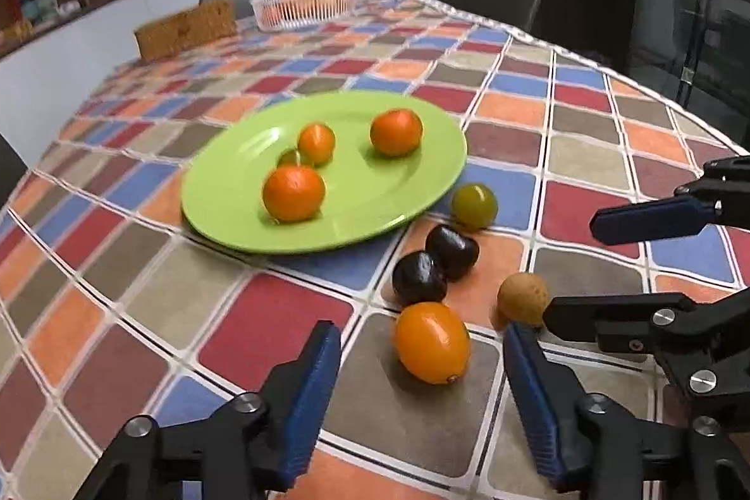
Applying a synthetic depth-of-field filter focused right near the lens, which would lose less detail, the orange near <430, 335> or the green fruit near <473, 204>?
the orange
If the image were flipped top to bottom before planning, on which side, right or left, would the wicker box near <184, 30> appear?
left
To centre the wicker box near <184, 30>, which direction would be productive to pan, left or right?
left
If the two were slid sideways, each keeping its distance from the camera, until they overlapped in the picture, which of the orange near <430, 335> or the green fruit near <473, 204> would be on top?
the orange
